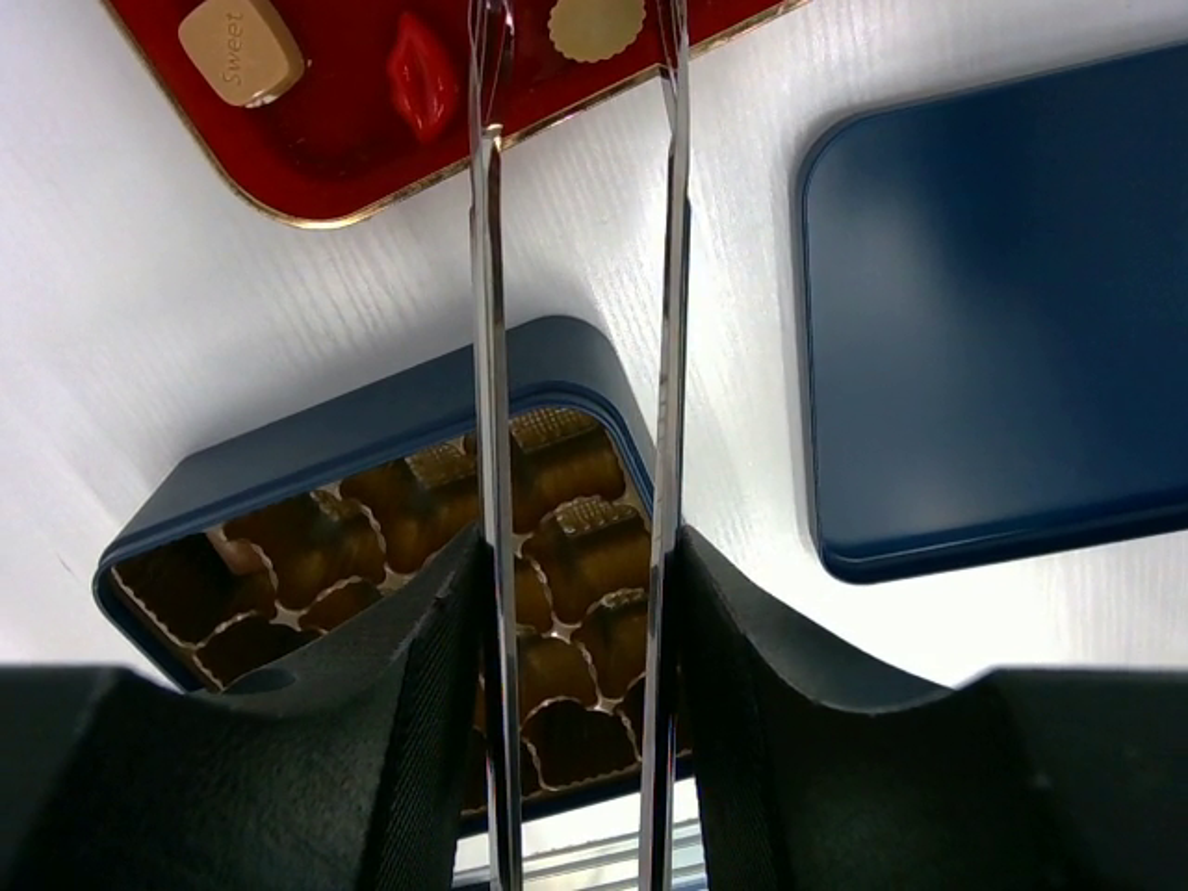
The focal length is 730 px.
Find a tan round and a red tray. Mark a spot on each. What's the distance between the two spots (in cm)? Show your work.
Tan round: pixel (587, 28), depth ~ 19.2 cm
Red tray: pixel (323, 156), depth ~ 22.0 cm
Gap in the image plane ~ 8.3 cm
Depth gap = 22.0 - 19.2 = 2.8 cm
Straight-line distance = sqrt(gap in the image plane**2 + depth gap**2) = sqrt(8.3**2 + 2.8**2) = 8.8 cm
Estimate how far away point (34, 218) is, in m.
0.228
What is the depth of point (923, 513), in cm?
30.0
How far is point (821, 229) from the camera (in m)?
0.237
